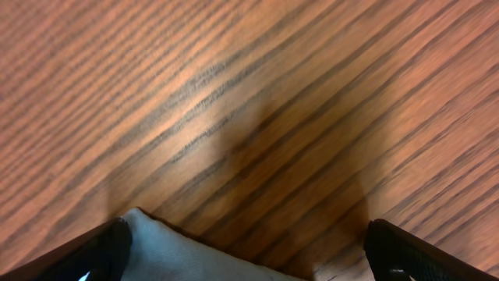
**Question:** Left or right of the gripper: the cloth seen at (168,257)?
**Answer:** Hmm, left.

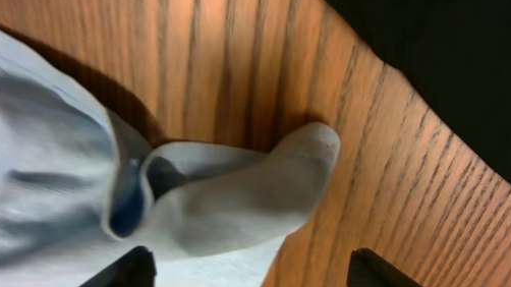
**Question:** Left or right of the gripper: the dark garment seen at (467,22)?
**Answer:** Hmm, right.

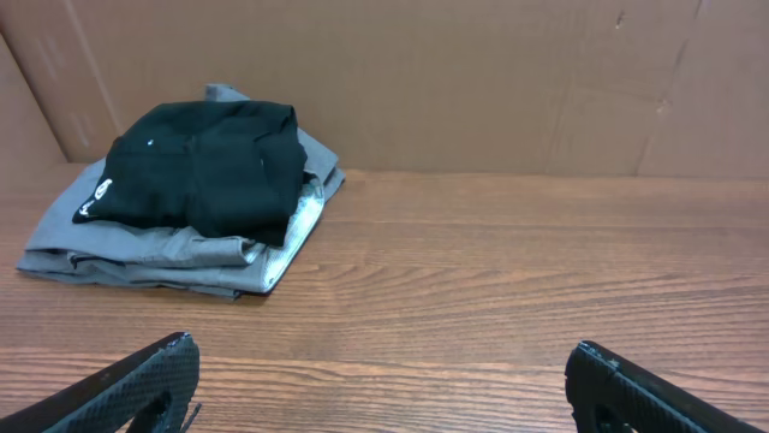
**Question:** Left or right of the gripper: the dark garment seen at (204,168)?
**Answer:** Hmm, left.

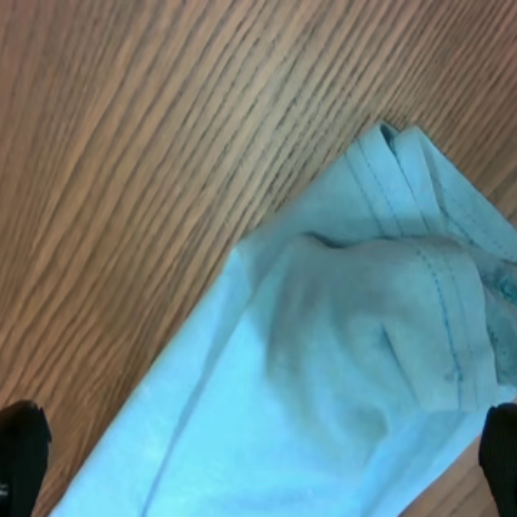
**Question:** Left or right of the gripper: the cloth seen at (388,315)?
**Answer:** Hmm, right.

